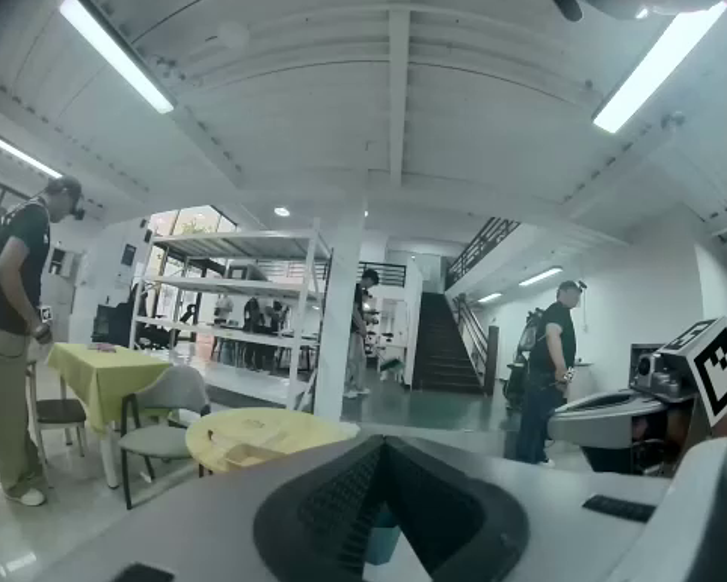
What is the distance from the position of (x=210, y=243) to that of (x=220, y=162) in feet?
3.12

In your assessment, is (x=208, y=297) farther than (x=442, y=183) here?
Yes

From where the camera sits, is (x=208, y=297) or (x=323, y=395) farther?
(x=208, y=297)

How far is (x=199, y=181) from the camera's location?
2637 millimetres

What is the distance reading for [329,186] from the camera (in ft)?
8.02

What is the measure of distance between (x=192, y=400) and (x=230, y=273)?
1.19 m

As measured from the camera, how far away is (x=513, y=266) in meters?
3.91

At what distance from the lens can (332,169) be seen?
246.6cm

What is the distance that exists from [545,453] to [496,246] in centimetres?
360.1

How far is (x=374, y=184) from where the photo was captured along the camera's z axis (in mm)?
2375

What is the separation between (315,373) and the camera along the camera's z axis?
6.535 feet

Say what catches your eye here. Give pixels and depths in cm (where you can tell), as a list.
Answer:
- bin [382, 536]
- hall [17, 324]
- table [266, 438]: 66.3 cm

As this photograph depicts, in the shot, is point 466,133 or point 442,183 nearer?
point 466,133

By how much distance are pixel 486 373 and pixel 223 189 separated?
4.97 meters

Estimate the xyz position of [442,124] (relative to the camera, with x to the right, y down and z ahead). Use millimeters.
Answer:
(619, -1409, 1626)

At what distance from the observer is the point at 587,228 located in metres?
2.04

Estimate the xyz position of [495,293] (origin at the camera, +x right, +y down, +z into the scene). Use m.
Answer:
(3.254, 0.001, 5.079)

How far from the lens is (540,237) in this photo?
104.12 inches
